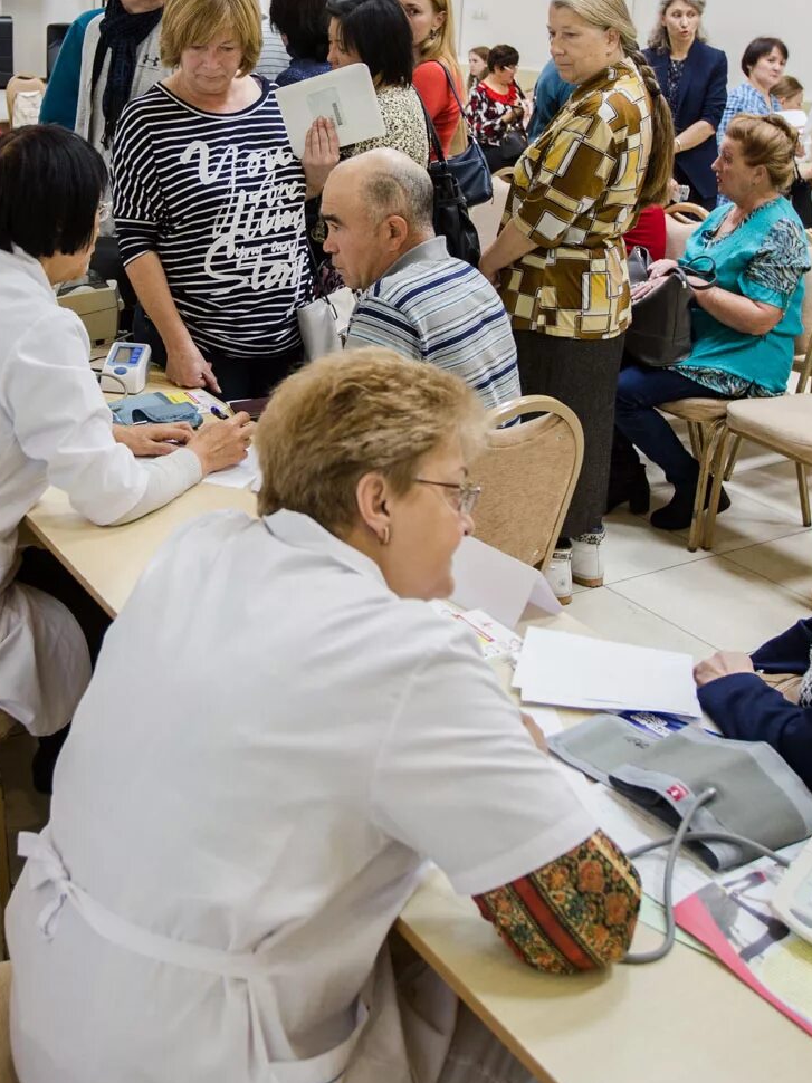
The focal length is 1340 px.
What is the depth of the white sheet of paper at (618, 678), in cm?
177.1
